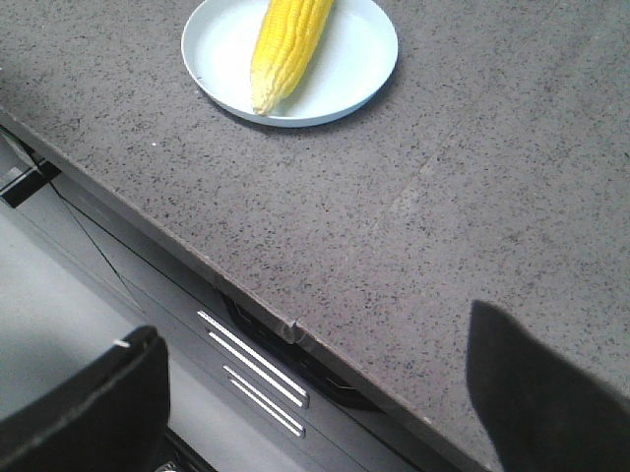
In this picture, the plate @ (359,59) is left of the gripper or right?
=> Right
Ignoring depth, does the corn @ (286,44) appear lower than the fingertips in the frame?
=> No
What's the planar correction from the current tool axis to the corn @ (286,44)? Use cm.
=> 2.5 centimeters to the left, then 6.9 centimeters up
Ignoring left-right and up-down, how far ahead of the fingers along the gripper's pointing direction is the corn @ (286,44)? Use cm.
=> 30.4 centimeters
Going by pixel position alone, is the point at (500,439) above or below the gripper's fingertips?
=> Below
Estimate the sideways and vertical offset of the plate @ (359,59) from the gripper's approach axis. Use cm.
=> 3.7 centimeters to the right, then 5.7 centimeters up
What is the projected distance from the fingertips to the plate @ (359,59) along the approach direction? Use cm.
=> 35.8 centimeters
